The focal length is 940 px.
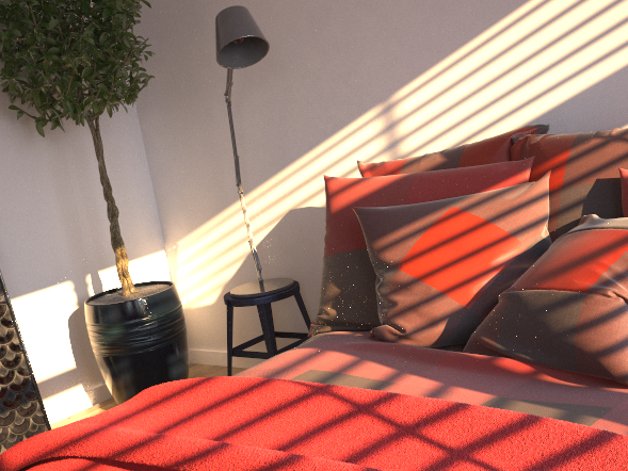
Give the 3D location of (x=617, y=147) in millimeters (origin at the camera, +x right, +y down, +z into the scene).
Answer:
(914, -261, 2923)

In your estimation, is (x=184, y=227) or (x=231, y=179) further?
(x=184, y=227)

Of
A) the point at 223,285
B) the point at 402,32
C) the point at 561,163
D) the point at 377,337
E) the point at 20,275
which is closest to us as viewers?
the point at 377,337

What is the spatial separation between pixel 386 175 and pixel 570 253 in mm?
1184

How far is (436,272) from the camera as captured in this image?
2.78 meters

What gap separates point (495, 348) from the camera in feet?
8.07

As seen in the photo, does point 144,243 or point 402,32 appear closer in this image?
point 402,32

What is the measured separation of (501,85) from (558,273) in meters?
1.25

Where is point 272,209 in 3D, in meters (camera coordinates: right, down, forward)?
(-0.19, -0.12, 4.31)

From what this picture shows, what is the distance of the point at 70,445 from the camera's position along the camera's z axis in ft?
6.81

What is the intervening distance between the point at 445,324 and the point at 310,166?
156 centimetres

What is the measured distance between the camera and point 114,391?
4.14 m

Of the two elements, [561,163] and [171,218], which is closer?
[561,163]

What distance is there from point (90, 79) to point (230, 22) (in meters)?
0.96

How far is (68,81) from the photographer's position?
3787 millimetres

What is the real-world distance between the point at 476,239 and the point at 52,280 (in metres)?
2.27

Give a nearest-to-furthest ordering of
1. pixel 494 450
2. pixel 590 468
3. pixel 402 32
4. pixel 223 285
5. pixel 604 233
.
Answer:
1. pixel 590 468
2. pixel 494 450
3. pixel 604 233
4. pixel 402 32
5. pixel 223 285

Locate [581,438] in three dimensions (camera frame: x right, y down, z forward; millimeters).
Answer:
(478, 364, 1690)

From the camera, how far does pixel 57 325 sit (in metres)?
4.33

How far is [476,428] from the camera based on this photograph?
5.89 ft

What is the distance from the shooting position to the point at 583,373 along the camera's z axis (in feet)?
7.30

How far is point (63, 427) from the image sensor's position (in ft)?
7.23

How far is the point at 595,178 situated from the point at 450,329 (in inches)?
26.1
